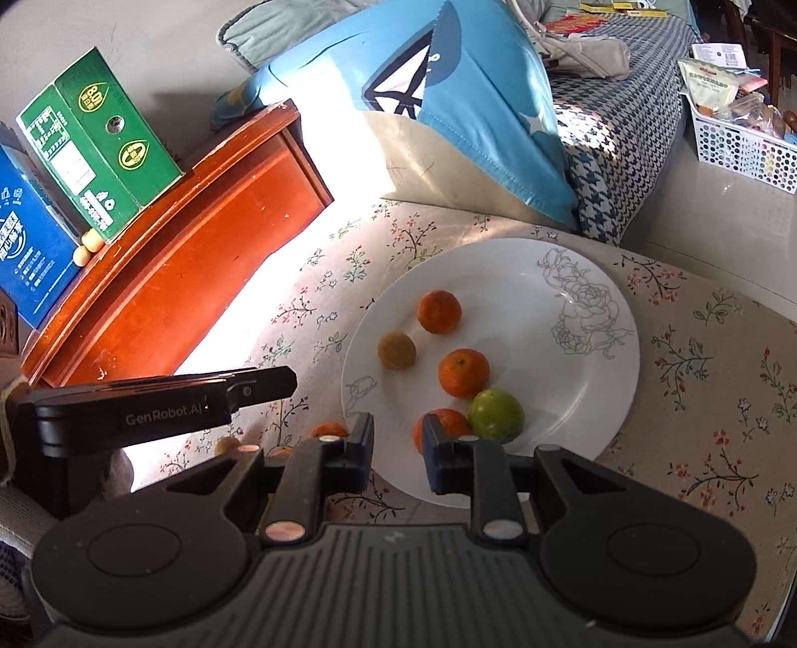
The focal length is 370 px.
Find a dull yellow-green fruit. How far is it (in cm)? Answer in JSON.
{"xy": [397, 349], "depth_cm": 25.8}
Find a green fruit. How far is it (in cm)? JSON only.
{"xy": [496, 417], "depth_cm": 19.0}
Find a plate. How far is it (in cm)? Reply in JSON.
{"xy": [554, 329], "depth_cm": 23.2}
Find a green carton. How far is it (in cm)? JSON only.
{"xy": [112, 165], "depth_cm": 27.0}
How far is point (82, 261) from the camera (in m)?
0.34
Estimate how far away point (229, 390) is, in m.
0.15
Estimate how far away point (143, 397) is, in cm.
11.0
